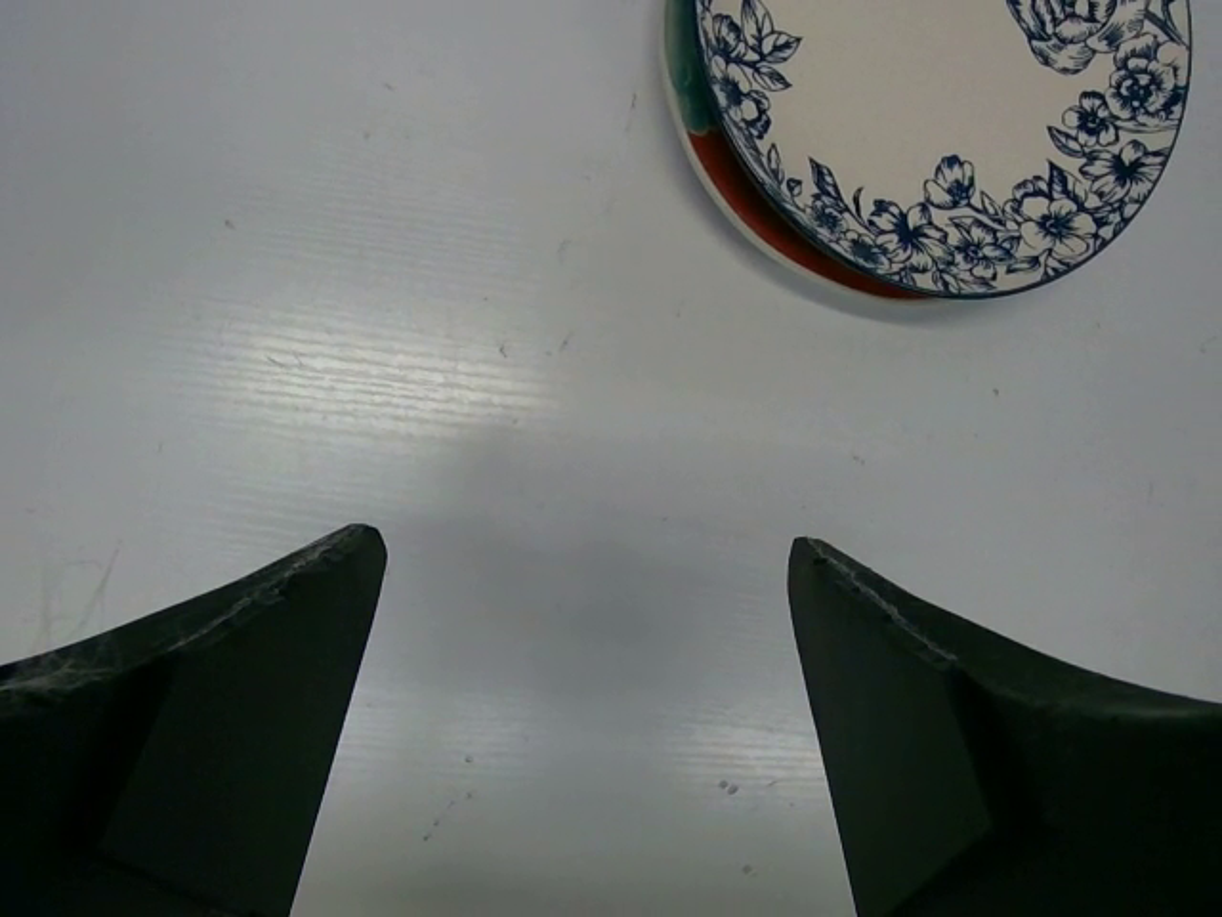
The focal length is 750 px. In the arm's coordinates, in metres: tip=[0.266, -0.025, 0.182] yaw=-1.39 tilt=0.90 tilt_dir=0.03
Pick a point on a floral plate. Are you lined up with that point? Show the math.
Floral plate: at (965, 148)
Where the gripper would land if lowered straight down: (522, 507)
Error right in the image ≈ 0.178 m
Error up in the image ≈ 0.151 m
Image right, in the arm's axes = (cos(yaw), sin(yaw)) = (cos(-1.39), sin(-1.39)) = (0.180, -0.984)
Image up, in the arm's axes = (-sin(yaw), cos(yaw)) = (0.984, 0.180)
Move = error right × image right + error up × image up = 0.178 × (0.180, -0.984) + 0.151 × (0.984, 0.180) = (0.181, -0.148) m
New position = tip + move = (0.266, -0.025) + (0.181, -0.148) = (0.447, -0.173) m
Length of the move = √(0.181² + (-0.148)²) = 0.234 m
Lined up (within 0.02 m)? 0.234 ≥ 0.02, so no
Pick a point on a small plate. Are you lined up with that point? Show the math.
Small plate: at (732, 190)
Where the gripper would land if lowered straight down: (522, 507)
Error right in the image ≈ 0.078 m
Error up in the image ≈ 0.128 m
Image right, in the arm's axes = (cos(yaw), sin(yaw)) = (cos(-1.39), sin(-1.39)) = (0.180, -0.984)
Image up, in the arm's axes = (-sin(yaw), cos(yaw)) = (0.984, 0.180)
Move = error right × image right + error up × image up = 0.078 × (0.180, -0.984) + 0.128 × (0.984, 0.180) = (0.140, -0.054) m
New position = tip + move = (0.266, -0.025) + (0.140, -0.054) = (0.406, -0.079) m
Length of the move = √(0.140² + (-0.054)²) = 0.150 m
Lined up (within 0.02 m)? 0.150 ≥ 0.02, so no
